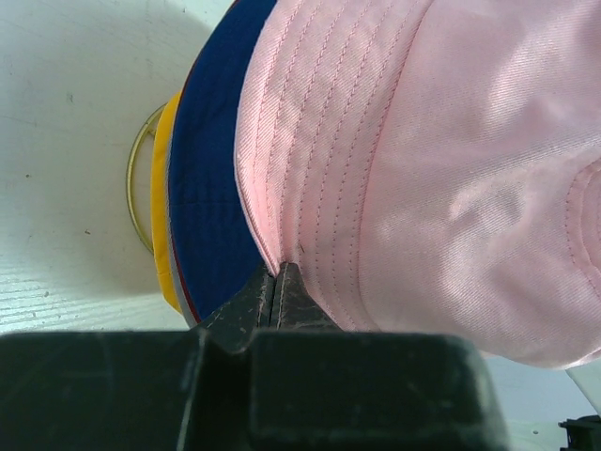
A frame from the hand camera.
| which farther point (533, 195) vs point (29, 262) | point (29, 262) |
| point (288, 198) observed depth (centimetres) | 14.8 |
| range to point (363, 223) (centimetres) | 15.5 |
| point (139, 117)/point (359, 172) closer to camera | point (359, 172) |
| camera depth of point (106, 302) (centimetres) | 25.1 |
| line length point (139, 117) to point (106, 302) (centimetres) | 13.0 |
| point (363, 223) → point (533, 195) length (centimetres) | 7.3 |
